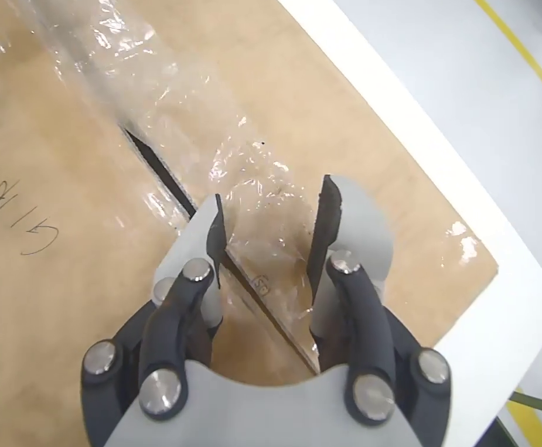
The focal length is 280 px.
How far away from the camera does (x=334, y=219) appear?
99mm

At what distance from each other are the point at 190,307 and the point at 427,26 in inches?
70.92

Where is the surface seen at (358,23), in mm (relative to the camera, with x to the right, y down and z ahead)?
(404, -929, 1219)

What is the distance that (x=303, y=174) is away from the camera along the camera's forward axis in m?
0.148

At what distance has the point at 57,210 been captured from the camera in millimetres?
120

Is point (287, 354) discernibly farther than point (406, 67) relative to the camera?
No

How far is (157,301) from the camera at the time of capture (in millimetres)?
85

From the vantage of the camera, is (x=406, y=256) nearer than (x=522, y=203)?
Yes

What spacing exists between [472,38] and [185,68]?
1.896 metres

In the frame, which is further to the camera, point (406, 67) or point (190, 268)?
point (406, 67)

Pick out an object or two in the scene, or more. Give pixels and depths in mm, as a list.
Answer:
- dark slit (154, 166): 133 mm
- handwritten scribble (19, 219): 117 mm

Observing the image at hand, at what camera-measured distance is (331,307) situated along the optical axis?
84 mm

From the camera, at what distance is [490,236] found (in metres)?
0.362

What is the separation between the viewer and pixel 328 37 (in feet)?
1.239

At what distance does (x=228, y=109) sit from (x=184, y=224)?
65 mm

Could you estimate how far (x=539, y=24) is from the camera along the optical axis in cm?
154.3

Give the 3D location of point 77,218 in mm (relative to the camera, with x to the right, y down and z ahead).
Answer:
(-85, -2, 121)
